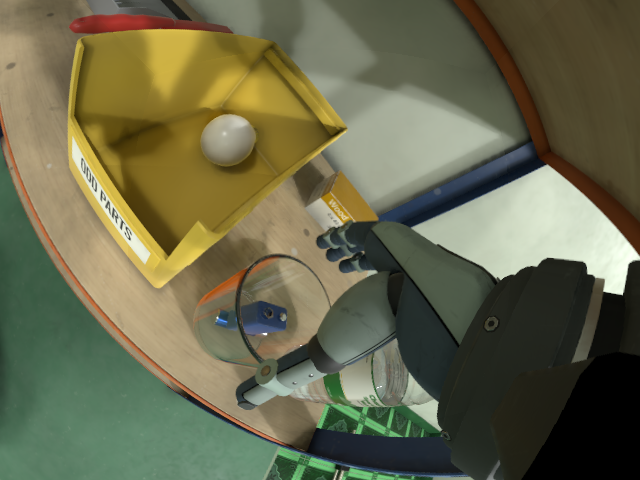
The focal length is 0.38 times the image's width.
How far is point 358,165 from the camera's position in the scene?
0.475 m

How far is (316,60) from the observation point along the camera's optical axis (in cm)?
37.2

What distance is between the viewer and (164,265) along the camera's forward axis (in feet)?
0.419

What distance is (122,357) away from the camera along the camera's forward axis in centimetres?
43.4

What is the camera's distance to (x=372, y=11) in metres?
0.285

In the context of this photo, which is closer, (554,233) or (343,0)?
(343,0)

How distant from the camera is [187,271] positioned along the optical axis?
195 millimetres

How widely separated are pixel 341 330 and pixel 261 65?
31.1 centimetres

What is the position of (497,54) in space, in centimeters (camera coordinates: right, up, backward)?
(29.3, 30.6, -24.3)

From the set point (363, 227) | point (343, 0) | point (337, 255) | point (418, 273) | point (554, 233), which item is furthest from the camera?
point (554, 233)

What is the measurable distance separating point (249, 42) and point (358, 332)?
281mm

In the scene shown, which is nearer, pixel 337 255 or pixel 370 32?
pixel 337 255

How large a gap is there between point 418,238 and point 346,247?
0.094m

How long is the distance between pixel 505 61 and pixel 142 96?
0.503 metres

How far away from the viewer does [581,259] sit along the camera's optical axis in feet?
1.206

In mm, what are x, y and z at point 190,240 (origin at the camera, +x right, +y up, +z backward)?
(-58, 0, -99)

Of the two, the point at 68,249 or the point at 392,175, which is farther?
the point at 392,175

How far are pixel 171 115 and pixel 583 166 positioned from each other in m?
0.553

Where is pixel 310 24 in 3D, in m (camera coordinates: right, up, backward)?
(-0.018, 0.400, -0.329)

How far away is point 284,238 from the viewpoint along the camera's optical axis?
305mm

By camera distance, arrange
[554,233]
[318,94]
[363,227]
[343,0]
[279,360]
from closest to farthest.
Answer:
[279,360], [363,227], [318,94], [343,0], [554,233]

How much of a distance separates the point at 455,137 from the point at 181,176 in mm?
438

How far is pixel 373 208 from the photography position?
520 millimetres
